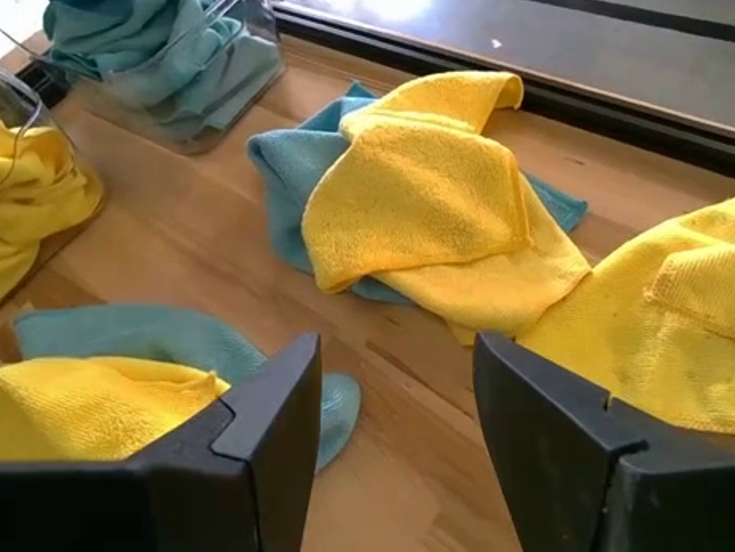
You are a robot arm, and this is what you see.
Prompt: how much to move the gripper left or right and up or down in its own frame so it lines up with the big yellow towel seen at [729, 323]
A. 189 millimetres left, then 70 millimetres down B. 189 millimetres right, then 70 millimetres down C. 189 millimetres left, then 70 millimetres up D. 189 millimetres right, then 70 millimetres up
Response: B

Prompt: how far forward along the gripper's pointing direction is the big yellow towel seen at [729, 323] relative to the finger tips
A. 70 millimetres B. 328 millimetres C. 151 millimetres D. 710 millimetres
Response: C

